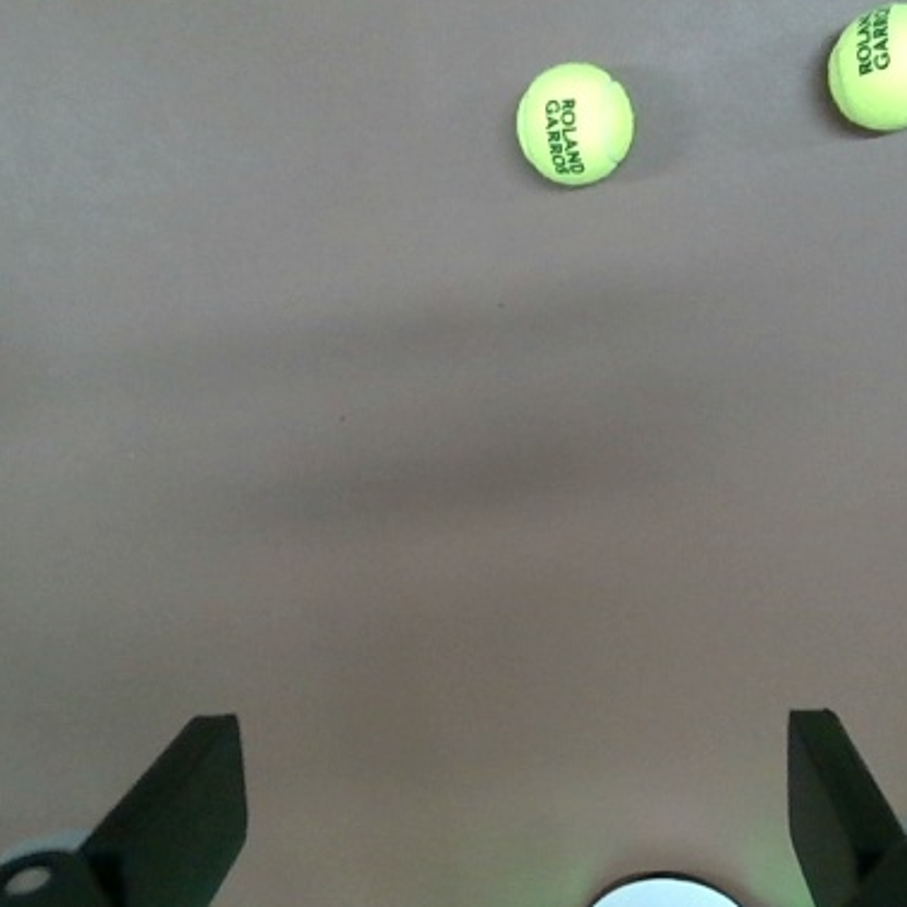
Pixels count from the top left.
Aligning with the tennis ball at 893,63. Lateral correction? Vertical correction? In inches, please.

right: 7.2 inches, up: 7.7 inches

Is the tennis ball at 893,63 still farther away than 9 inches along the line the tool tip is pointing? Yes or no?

yes

